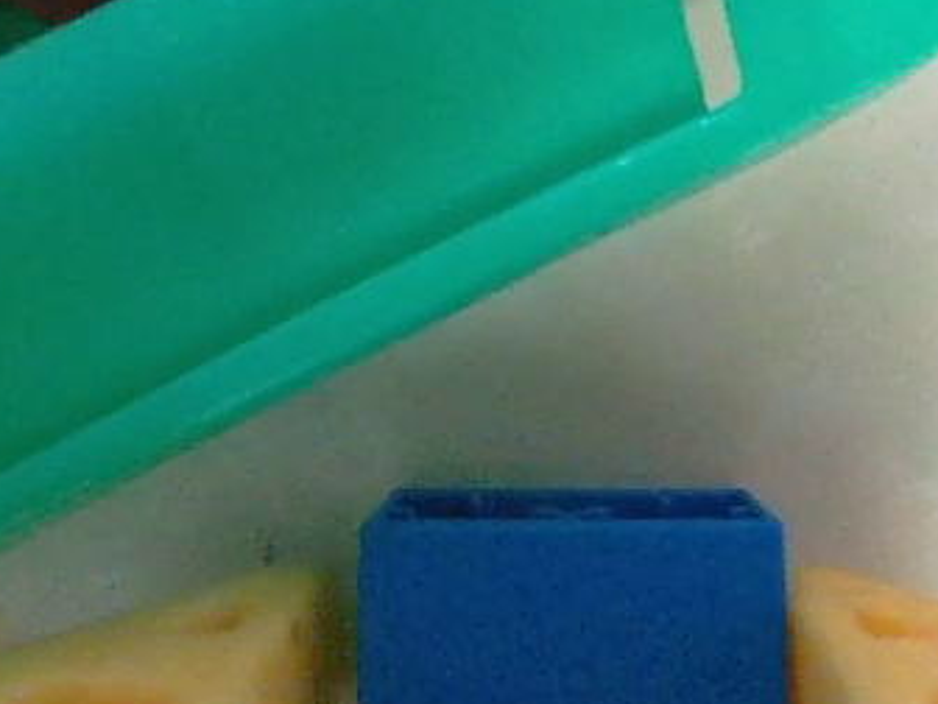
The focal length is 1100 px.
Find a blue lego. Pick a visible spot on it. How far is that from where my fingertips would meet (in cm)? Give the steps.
Where the fingertips would meet: at (548, 551), depth ≈ 9.5 cm
Blue lego: at (576, 697), depth ≈ 7.9 cm
Forward = object depth − fingertip depth = 7.9 − 9.5 = -1.6 cm
Right of the fingertips ≈ 0.2 cm
Down from the fingertips ≈ 0.5 cm
Total distance = √(forward² + right² + down²) = √((-1.6)² + 0.2² + 0.5²) = 1.7 cm
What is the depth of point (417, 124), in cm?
6.2
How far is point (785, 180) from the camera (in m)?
0.10
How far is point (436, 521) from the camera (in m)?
0.08
